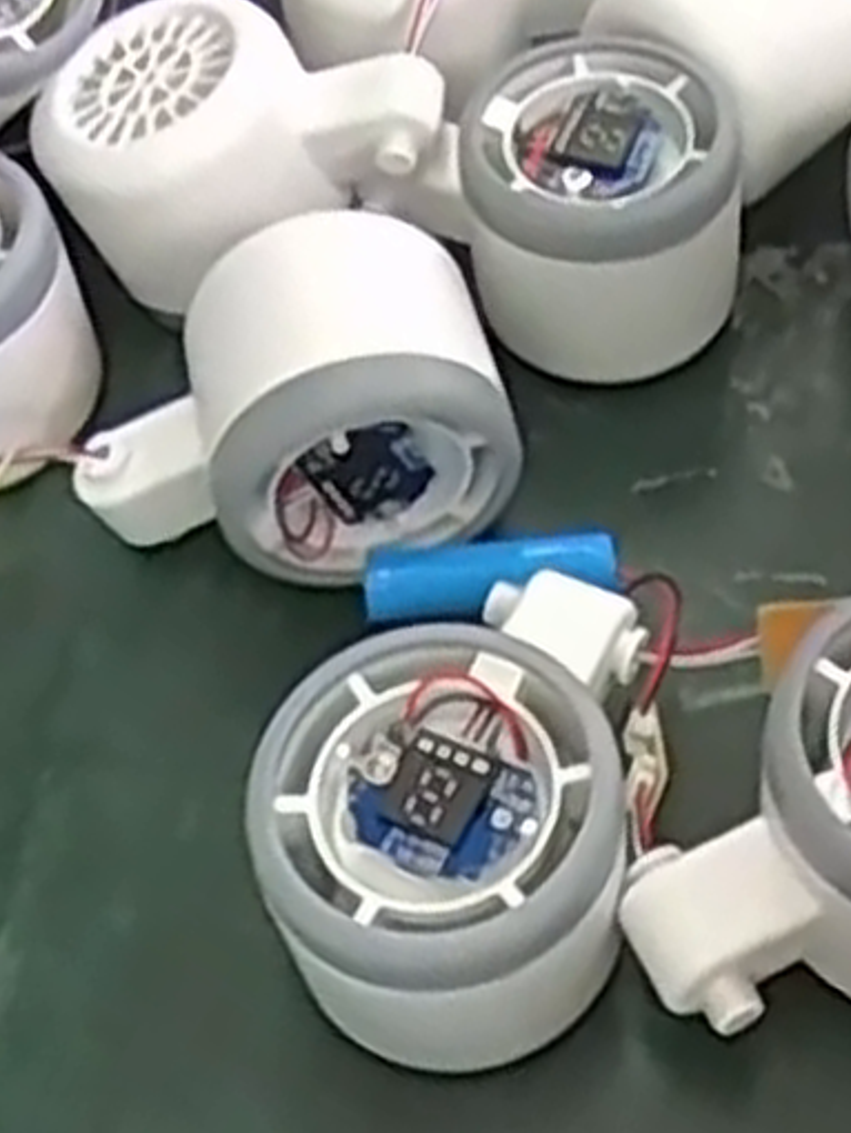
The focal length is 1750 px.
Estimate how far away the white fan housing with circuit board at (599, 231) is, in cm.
38.0
